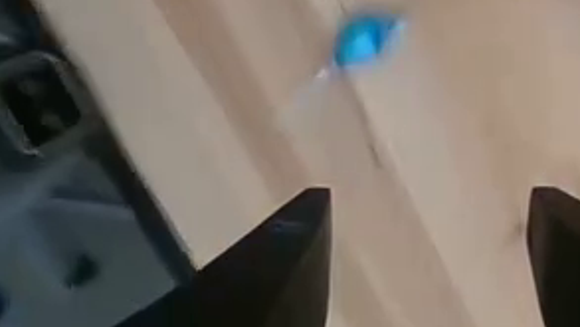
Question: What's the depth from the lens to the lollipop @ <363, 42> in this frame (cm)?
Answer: 28.4 centimeters

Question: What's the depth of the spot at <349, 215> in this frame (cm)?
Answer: 33.4 centimeters

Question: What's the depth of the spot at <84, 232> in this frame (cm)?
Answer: 40.3 centimeters

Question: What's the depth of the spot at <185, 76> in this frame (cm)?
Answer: 33.7 centimeters

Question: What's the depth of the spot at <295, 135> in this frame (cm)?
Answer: 32.6 centimeters

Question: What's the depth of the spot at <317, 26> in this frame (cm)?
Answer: 29.5 centimeters

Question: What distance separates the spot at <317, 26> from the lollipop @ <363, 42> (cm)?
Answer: 2.4 centimeters

